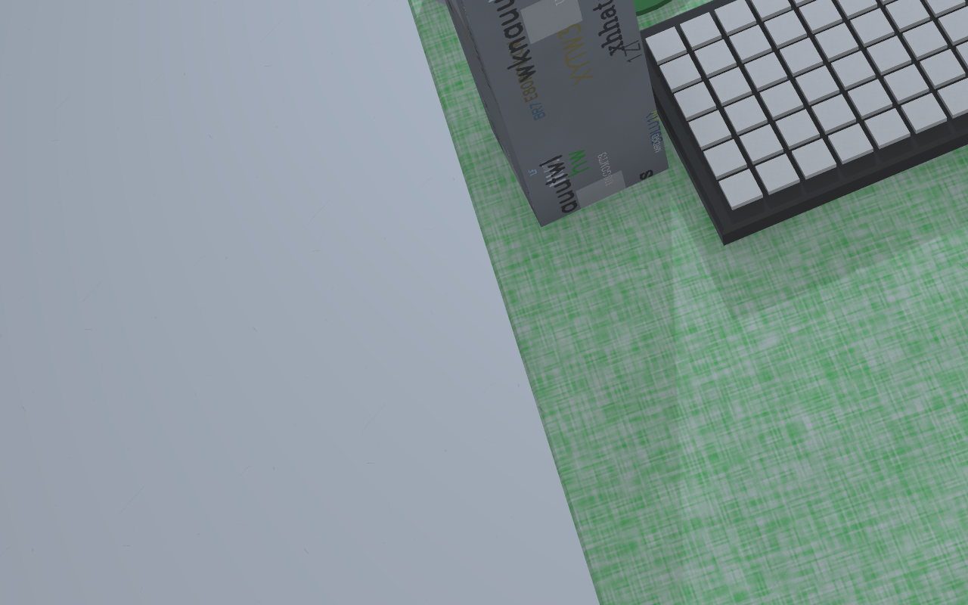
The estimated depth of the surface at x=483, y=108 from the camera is 93.7 cm.
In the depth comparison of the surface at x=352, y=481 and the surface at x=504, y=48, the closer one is the surface at x=504, y=48.
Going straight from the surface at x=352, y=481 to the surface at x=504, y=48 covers 81.2 cm.
